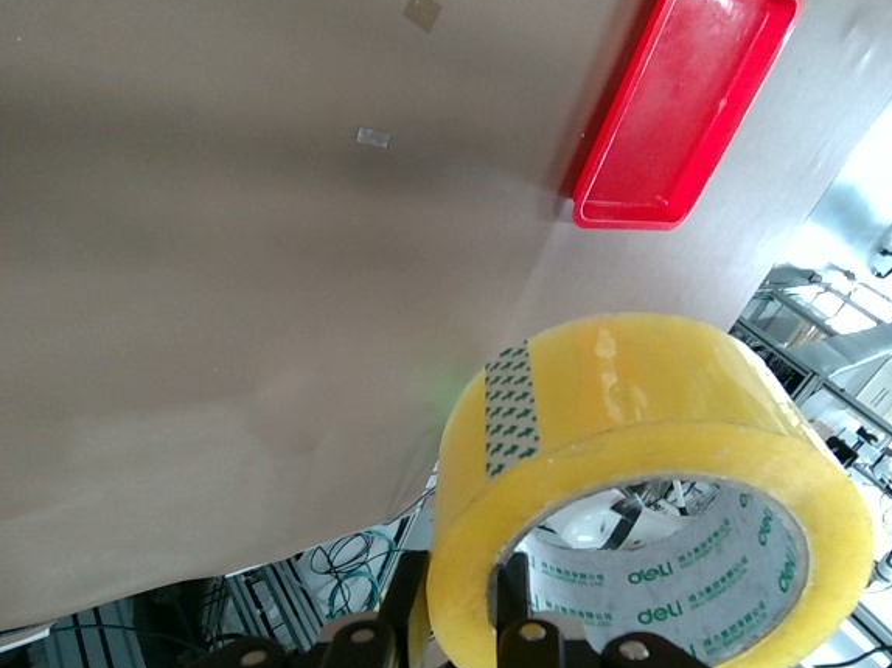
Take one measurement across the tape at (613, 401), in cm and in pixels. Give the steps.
True size: about 9.6 cm
Edge pixels: (437, 501), (861, 501)
Apparent size = 861 - 437 = 424 px
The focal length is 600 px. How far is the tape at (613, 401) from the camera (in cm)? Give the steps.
Depth = focal length * true size / apparent size = 600 * 9.6 / 424 = 13.6 cm
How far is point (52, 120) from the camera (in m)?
0.393
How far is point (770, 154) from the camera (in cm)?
103.5
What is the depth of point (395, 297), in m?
0.695
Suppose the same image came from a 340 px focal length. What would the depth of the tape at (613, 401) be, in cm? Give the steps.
Depth = focal length * true size / apparent size = 340 * 9.6 / 424 = 7.7 cm
